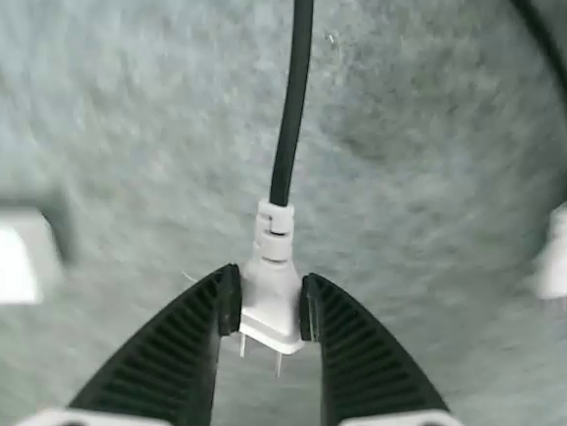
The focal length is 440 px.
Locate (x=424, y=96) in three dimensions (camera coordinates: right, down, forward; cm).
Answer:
(5.4, -4.4, 16.7)

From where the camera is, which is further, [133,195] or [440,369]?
[440,369]

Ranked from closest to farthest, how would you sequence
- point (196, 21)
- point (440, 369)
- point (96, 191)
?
point (196, 21)
point (96, 191)
point (440, 369)

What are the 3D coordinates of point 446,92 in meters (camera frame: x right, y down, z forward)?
(0.062, -0.046, 0.167)

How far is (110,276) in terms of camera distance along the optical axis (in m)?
0.200

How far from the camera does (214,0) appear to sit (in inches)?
6.24

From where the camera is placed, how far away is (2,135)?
0.178 m

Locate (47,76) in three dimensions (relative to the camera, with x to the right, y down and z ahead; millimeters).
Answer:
(-89, -51, 170)

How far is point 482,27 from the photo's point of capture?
0.158 m

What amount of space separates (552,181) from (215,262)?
0.145 meters

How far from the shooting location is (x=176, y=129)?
175 mm

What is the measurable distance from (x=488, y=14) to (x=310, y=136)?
0.252 feet

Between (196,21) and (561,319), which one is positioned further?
(561,319)

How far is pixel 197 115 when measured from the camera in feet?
0.567

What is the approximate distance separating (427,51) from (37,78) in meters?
0.147

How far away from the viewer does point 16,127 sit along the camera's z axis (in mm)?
177

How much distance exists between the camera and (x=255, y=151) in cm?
17.7

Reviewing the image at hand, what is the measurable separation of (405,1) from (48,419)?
0.523 ft

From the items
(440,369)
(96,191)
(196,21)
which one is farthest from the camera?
(440,369)

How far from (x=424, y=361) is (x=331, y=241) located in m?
0.078

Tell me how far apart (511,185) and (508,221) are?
16 mm

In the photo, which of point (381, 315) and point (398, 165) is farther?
point (381, 315)

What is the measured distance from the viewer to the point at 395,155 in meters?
0.176
